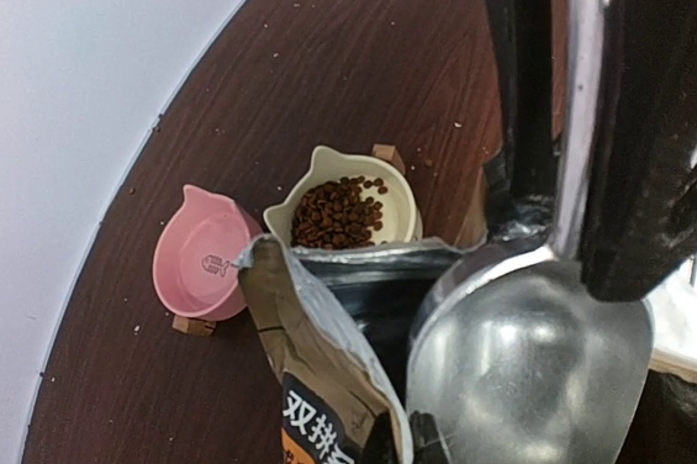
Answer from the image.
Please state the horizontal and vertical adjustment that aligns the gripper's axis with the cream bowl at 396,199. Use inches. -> 0.3 inches to the left, 2.1 inches down
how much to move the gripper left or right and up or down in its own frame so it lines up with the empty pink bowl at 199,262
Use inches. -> 8.6 inches to the left, 4.9 inches down
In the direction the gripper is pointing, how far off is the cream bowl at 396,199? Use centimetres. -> about 28.7 centimetres
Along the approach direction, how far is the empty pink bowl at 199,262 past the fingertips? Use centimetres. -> about 28.5 centimetres
